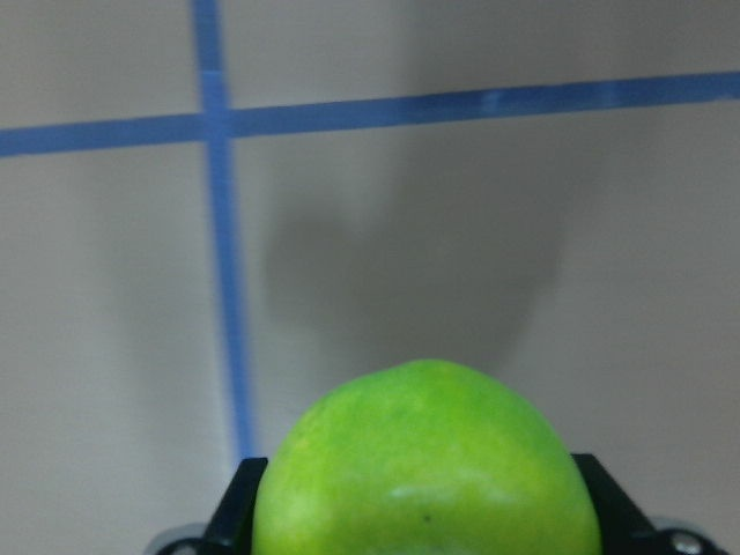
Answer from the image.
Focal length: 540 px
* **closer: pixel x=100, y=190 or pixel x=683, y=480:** Pixel x=100, y=190.
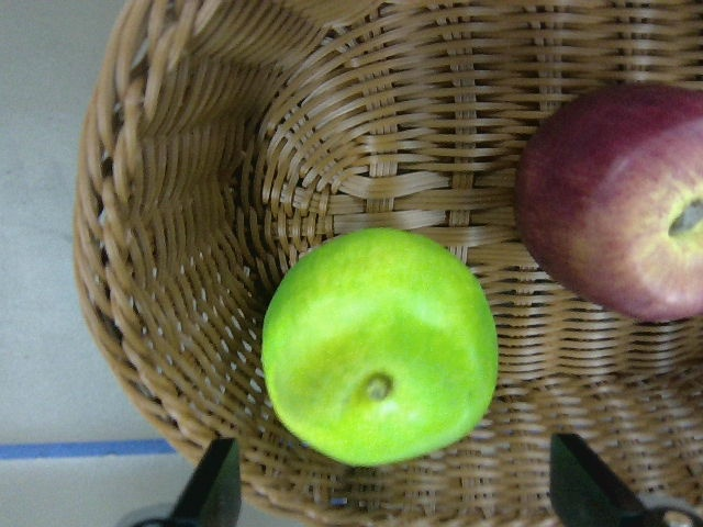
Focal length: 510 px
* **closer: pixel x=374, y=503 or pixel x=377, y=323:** Pixel x=377, y=323.
